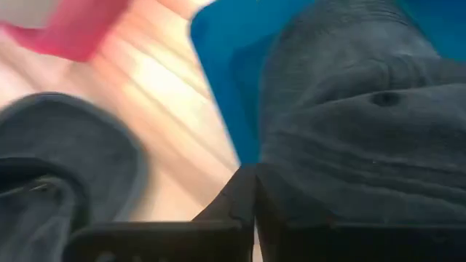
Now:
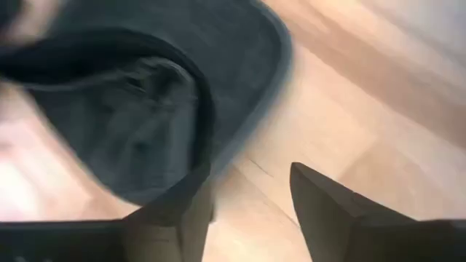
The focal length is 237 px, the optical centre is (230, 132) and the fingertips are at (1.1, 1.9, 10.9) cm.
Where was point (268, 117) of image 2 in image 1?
[134, 212]
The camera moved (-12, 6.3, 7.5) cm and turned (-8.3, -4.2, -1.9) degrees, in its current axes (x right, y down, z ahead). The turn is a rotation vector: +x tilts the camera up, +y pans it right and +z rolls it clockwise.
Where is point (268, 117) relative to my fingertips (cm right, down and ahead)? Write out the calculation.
Match in image 1: (134, 212)
Lens distortion: small
Corrected for the turn = (134, 212) rotated by (8.3, 4.2, 1.9) degrees = (155, 171)
Shift in x = 155 - 268 = -113 px
Pixels from centre = 155 - 230 = -75 px
Depth = (focal length * move right - pixels from centre * move ahead) / shift = (237 * (-12) - (-75) * 7.5) / (-113) = (-2844 - (-562.5)) / (-113) = -2281.5 / (-113) = 20.2 cm
Right of the camera = (x - centre x) * depth / focal length = (268 - 230) * 20.2 / 237 = 3.2 cm
Down from the camera = (y - centre y) * depth / focal length = (117 - 132) * 20.2 / 237 = -1.3 cm
From the fingertips = (right, down, depth) - fingertips = (3.2, -1.3, 20.2) - (1.1, 1.9, 10.9) = (2.1, -3.2, 9.3) cm
Between the fingers? no
